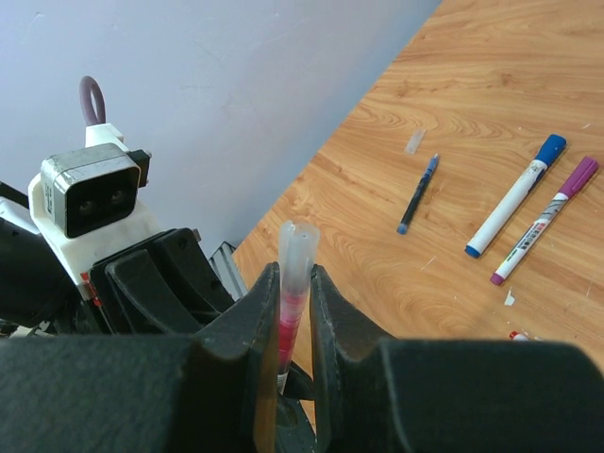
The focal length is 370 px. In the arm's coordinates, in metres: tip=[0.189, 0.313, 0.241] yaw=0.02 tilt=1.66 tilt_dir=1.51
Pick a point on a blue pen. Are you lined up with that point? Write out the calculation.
Blue pen: at (422, 186)
Spot straight below the gripper: (498, 428)
Gap right in the picture ≈ 0.017 m (measured parallel to the ground, though from here the point appears left of the landing spot)
Gap up in the picture ≈ 0.272 m
Picture right, in the arm's axes = (cos(yaw), sin(yaw)) = (cos(0.02), sin(0.02)) = (1.000, 0.020)
Picture up, in the arm's axes = (-sin(yaw), cos(yaw)) = (-0.020, 1.000)
Move = gap right · picture right + gap up · picture up = 0.017 · (1.000, 0.020) + 0.272 · (-0.020, 1.000) = (0.012, 0.272) m
New position = tip + move = (0.189, 0.313) + (0.012, 0.272) = (0.201, 0.585) m
Length of the move = √(0.012² + 0.272²) = 0.272 m
Lined up (within 0.02 m)? 0.272 ≥ 0.02, so no
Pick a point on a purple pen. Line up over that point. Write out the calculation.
Purple pen: at (586, 169)
Spot straight below the gripper: (498, 428)
Gap right in the picture ≈ 0.153 m
Gap up in the picture ≈ 0.172 m
Picture right, in the arm's axes = (cos(yaw), sin(yaw)) = (cos(0.02), sin(0.02)) = (1.000, 0.020)
Picture up, in the arm's axes = (-sin(yaw), cos(yaw)) = (-0.020, 1.000)
Move = gap right · picture right + gap up · picture up = 0.153 · (1.000, 0.020) + 0.172 · (-0.020, 1.000) = (0.150, 0.175) m
New position = tip + move = (0.189, 0.313) + (0.150, 0.175) = (0.339, 0.488) m
Length of the move = √(0.150² + 0.175²) = 0.230 m
Lined up to begin with (within 0.02 m)? 0.230 ≥ 0.02, so no
